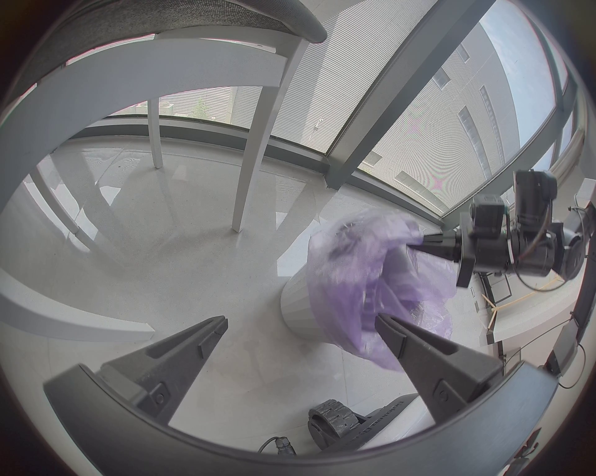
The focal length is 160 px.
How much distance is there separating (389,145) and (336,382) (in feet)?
3.183

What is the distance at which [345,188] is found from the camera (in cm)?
76.7

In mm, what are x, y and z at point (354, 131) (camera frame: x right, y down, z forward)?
(219, -419, 537)

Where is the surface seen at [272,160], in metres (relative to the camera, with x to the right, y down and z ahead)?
(-0.110, -0.330, 0.633)

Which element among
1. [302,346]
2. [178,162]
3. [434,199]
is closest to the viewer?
[302,346]

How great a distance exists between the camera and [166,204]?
360 millimetres

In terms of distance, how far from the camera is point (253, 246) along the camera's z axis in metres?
0.419

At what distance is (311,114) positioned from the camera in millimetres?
543

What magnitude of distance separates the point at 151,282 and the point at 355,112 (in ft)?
2.789

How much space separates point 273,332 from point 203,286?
187 millimetres

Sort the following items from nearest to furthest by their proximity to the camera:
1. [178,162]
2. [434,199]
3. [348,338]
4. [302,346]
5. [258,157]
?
[348,338] < [258,157] < [302,346] < [178,162] < [434,199]

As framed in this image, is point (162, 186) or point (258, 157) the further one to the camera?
point (162, 186)

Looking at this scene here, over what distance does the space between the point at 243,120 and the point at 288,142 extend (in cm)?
21.1

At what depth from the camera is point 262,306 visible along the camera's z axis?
1.155 ft

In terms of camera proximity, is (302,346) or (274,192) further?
(274,192)

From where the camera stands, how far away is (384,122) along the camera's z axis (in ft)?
1.444

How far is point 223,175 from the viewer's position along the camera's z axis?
19.26 inches

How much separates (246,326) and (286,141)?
0.701 metres

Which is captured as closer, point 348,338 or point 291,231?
point 348,338

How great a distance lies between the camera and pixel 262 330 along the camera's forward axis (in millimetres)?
326

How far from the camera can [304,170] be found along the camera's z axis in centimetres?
69.0

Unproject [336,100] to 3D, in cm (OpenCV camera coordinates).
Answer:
(14.8, -53.4, 49.1)

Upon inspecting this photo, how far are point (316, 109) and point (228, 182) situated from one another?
44.0cm
